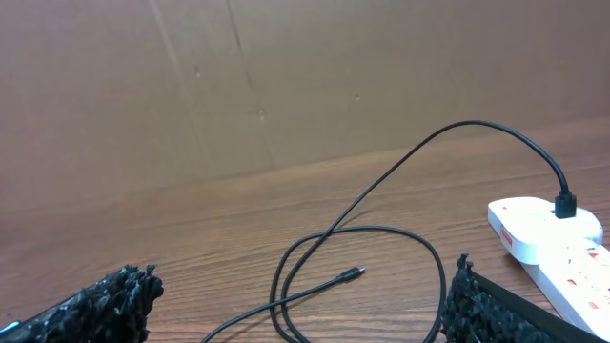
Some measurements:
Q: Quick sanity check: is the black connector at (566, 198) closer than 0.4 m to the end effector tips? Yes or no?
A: yes
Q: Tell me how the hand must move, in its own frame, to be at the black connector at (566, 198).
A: 0.221 m right; 0.057 m down; 0.154 m forward
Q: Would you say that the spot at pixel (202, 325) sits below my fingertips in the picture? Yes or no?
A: yes
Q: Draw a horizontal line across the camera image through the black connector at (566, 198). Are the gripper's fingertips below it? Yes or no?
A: yes
